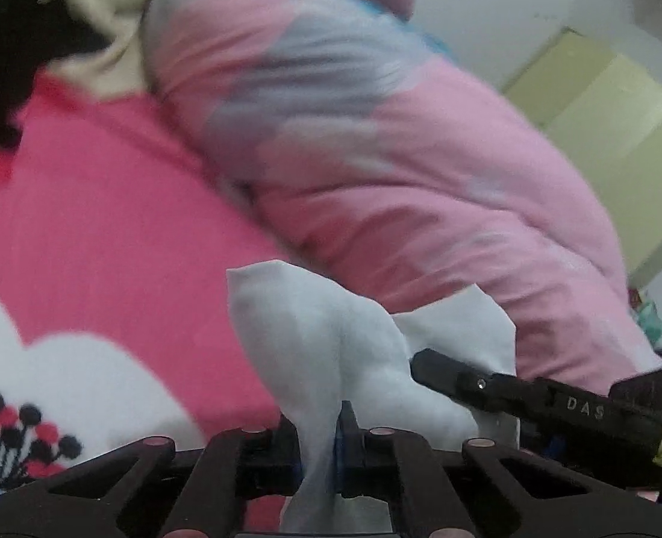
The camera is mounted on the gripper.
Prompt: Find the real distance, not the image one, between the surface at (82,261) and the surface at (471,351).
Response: I get 21.7 centimetres.

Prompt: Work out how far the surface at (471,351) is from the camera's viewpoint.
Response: Close to 22.6 centimetres.

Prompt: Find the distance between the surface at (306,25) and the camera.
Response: I'd say 39.6 centimetres.

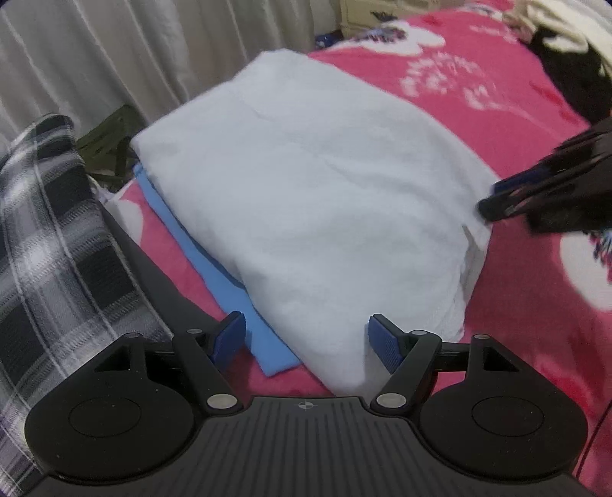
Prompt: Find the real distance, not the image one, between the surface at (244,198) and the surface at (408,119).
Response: I get 14.8 centimetres.

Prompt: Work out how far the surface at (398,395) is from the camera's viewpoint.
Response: Close to 6.3 centimetres.

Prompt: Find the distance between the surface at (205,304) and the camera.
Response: I'd say 19.8 centimetres.

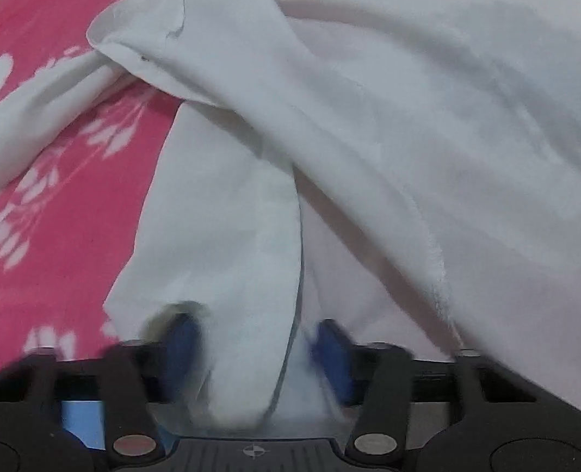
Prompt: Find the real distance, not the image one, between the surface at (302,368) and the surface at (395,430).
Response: I get 6.4 centimetres.

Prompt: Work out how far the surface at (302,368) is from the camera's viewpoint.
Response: Close to 12.8 centimetres.

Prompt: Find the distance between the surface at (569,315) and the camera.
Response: I'd say 11.3 centimetres.

